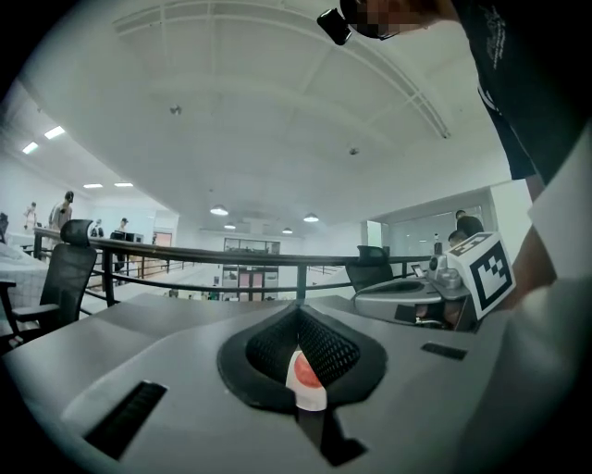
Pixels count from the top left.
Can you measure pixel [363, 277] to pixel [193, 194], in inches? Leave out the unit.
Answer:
226.6
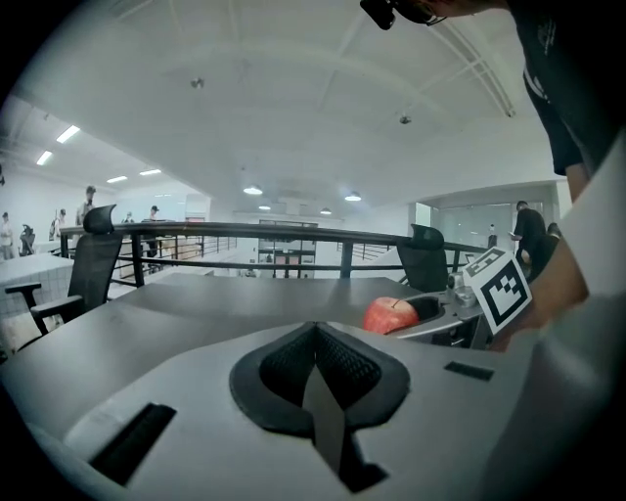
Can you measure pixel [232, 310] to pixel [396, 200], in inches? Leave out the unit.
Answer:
195.5
